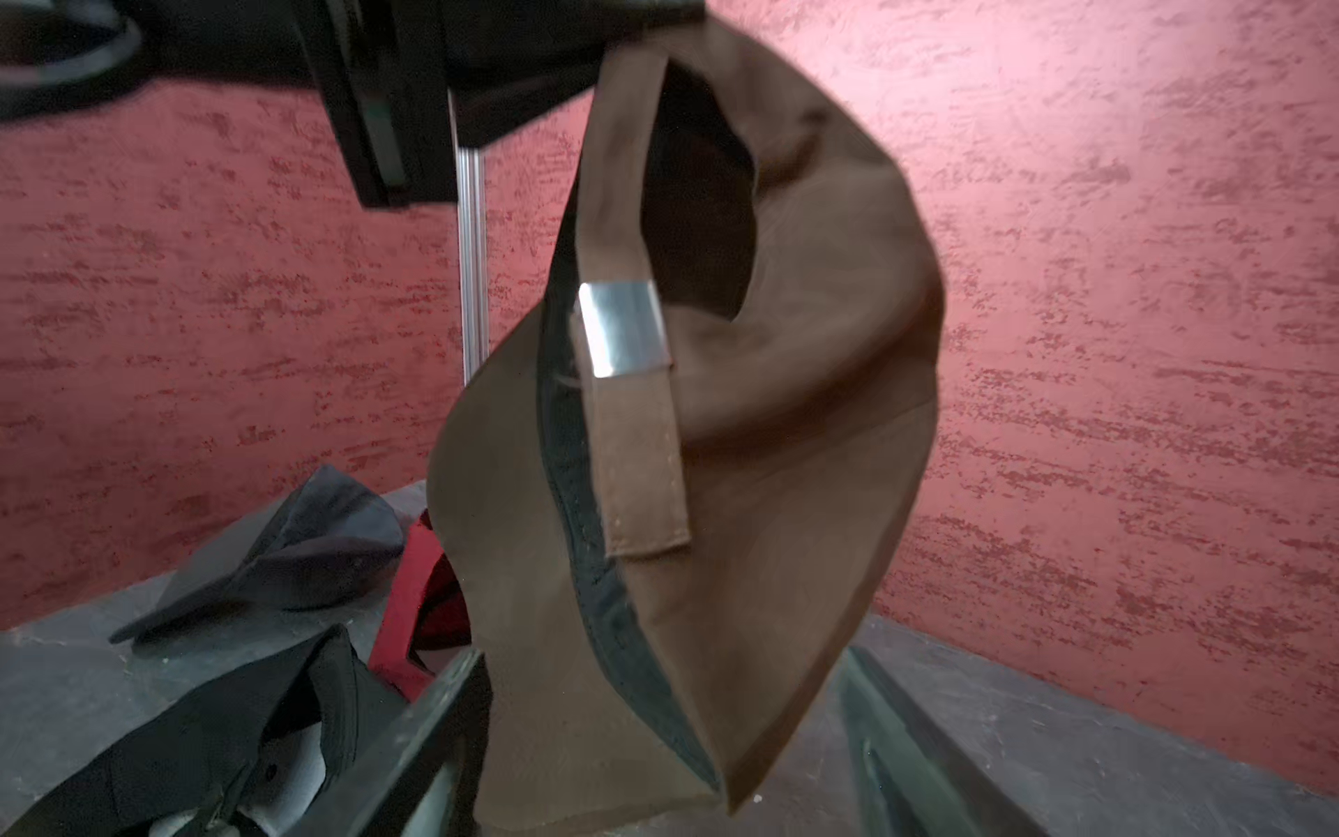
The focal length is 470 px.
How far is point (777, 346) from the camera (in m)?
0.125
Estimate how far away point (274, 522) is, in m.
0.542
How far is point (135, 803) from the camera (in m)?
0.293
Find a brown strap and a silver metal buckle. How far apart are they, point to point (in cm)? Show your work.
Brown strap: at (630, 402), depth: about 11.1 cm
Silver metal buckle: at (621, 306), depth: about 11.6 cm
Difference in the image plane: about 2.2 cm
Depth difference = 11.6 - 11.1 = 0.5 cm
Distance = sqrt(difference in the image plane^2 + depth difference^2) = sqrt(2.2^2 + 0.5^2) = 2.3 cm
